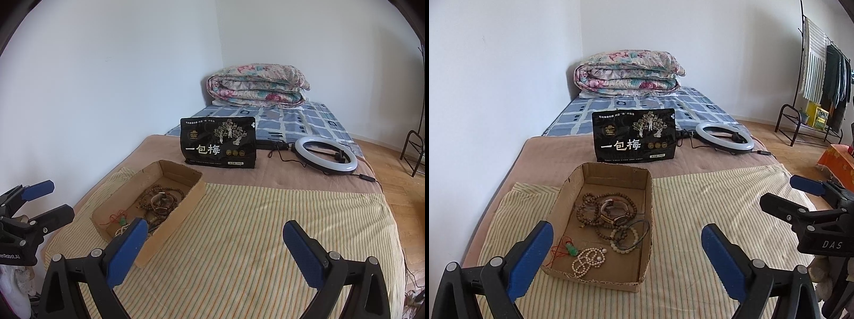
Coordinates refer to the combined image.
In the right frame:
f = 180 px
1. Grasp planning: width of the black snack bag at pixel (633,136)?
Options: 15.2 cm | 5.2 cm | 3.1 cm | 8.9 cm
15.2 cm
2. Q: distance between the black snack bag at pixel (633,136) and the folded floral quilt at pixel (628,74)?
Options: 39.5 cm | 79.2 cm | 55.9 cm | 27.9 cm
79.2 cm
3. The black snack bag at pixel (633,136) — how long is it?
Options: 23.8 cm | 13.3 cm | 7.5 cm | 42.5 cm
23.8 cm
